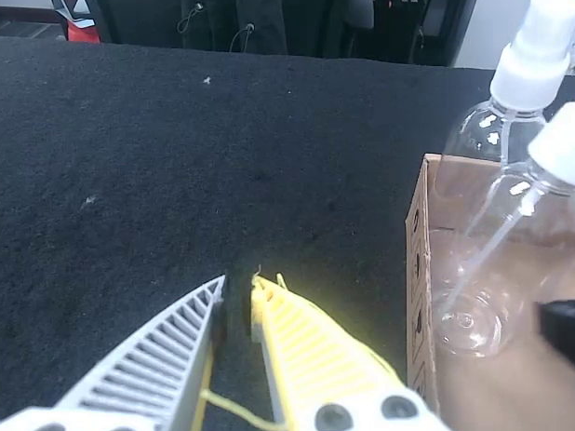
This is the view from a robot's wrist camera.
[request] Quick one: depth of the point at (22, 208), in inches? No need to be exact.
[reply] 12
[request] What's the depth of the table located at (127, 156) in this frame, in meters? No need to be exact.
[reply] 0.36
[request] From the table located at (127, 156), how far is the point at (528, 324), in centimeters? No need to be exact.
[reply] 32
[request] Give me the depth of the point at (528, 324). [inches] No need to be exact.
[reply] 10
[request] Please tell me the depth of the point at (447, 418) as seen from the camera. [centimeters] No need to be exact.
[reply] 21
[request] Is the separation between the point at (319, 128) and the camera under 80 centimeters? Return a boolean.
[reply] true
